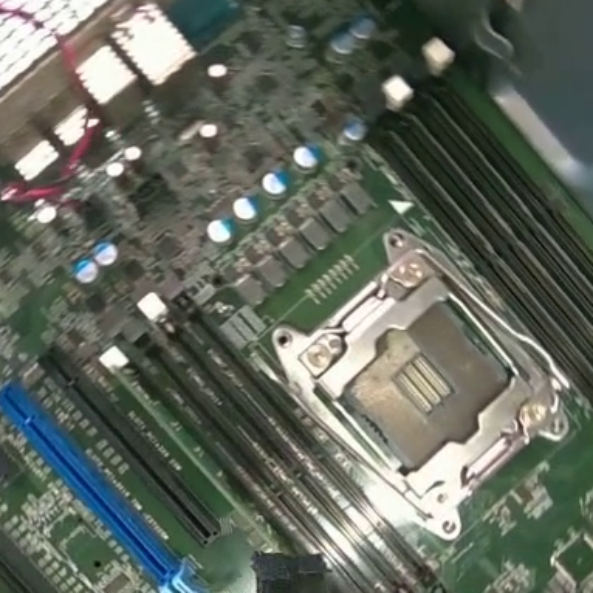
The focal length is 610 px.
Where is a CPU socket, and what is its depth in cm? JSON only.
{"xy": [414, 373], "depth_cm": 22.8}
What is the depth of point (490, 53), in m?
0.217
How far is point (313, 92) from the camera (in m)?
0.229
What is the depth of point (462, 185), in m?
0.227
